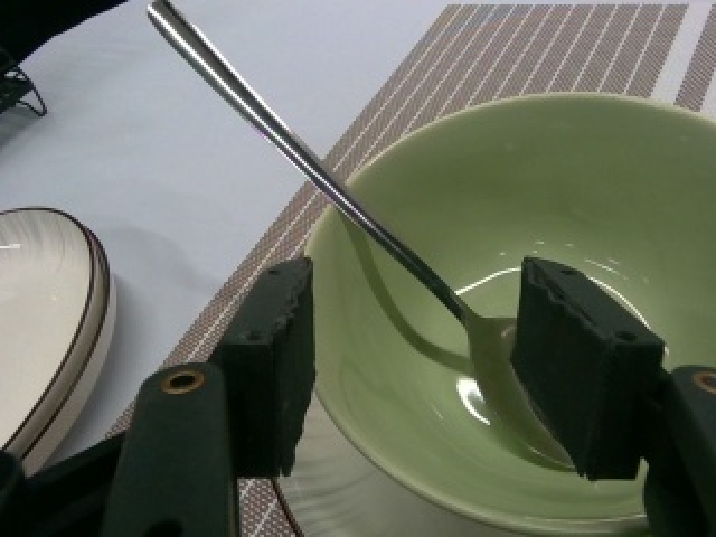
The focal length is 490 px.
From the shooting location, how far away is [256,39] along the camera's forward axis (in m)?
0.408

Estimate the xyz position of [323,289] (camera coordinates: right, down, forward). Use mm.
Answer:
(-10, 6, 137)

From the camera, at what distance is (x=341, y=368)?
0.422 feet

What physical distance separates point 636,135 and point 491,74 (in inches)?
6.51

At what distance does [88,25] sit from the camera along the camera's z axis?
56.2 cm

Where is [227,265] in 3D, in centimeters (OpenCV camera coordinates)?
(-6.8, -0.2, 25.4)

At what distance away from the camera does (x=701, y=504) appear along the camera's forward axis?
0.052m

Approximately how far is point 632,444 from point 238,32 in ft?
1.479

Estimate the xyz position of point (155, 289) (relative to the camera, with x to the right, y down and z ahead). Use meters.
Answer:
(-0.107, 0.011, 0.260)

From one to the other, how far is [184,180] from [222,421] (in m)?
0.280

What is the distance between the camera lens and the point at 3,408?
23.1 centimetres

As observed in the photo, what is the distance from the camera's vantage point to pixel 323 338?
11.7 cm

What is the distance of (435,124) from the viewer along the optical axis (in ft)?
0.502

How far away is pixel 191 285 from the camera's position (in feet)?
0.832

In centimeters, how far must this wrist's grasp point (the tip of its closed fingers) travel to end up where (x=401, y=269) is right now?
5.5

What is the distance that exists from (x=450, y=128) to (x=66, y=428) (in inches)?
7.41

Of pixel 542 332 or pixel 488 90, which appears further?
pixel 488 90

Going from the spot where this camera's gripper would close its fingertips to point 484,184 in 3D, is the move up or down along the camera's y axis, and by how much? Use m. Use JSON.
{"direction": "up", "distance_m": 0.035}

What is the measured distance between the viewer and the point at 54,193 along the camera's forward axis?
0.355 meters

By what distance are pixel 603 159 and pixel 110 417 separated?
22.1 centimetres

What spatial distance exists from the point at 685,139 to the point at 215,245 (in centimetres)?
21.7

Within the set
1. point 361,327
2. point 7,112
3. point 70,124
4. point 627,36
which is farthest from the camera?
point 7,112

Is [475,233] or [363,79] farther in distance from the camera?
[363,79]

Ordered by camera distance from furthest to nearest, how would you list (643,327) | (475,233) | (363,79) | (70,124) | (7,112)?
(7,112) → (70,124) → (363,79) → (475,233) → (643,327)

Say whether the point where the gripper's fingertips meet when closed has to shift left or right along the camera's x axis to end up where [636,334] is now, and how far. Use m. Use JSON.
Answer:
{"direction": "right", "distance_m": 0.028}

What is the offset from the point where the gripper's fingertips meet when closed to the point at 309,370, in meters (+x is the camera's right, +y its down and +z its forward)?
(-0.022, 0.013, -0.019)
